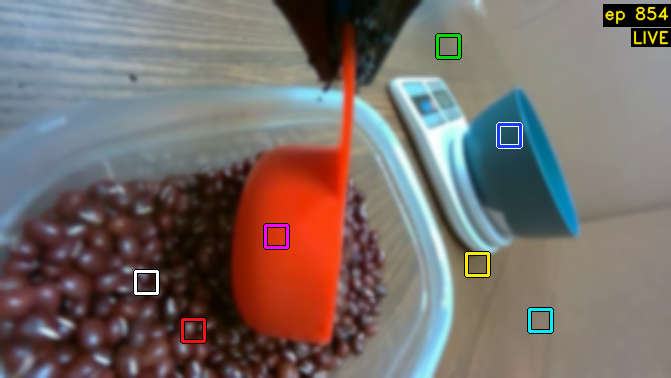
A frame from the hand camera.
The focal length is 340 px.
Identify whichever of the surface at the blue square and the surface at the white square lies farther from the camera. surface at the blue square
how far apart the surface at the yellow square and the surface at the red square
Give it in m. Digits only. 0.366
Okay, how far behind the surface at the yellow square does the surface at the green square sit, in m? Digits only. 0.203
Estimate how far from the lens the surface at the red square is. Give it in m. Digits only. 0.102
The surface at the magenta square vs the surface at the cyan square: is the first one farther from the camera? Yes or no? no
